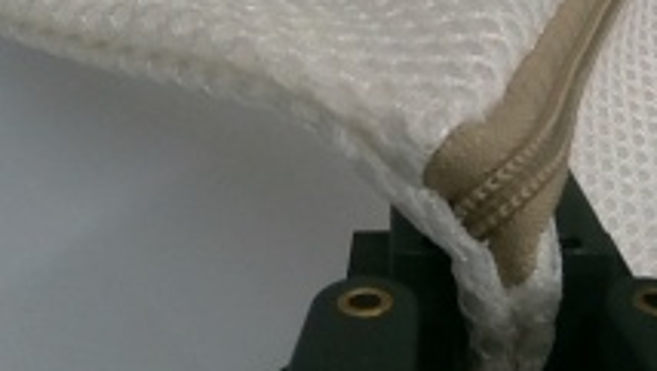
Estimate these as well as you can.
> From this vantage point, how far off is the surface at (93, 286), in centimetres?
That's 12.1 centimetres.
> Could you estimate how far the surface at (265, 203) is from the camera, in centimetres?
I'd say 13.7 centimetres.
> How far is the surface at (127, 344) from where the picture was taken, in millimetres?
I'd estimate 117 millimetres.
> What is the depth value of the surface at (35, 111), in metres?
Looks like 0.134 metres.
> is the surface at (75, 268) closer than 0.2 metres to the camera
Yes
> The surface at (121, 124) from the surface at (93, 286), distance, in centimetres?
3.4 centimetres
